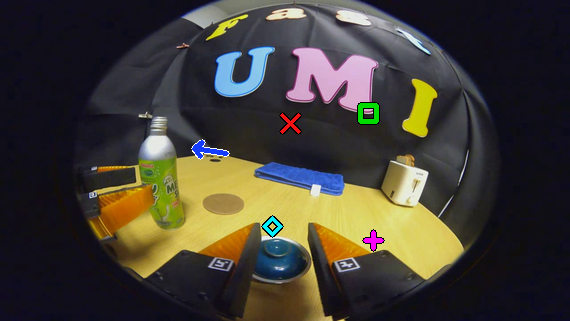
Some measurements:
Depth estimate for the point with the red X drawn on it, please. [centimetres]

around 53.1 cm

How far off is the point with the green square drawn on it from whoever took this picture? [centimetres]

around 41.6 cm

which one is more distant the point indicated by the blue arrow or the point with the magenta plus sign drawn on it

the point indicated by the blue arrow

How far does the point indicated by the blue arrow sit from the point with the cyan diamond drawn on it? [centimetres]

around 73.7 cm

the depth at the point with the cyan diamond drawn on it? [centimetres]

around 21.9 cm

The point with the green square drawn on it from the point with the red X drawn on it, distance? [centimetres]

around 30.0 cm

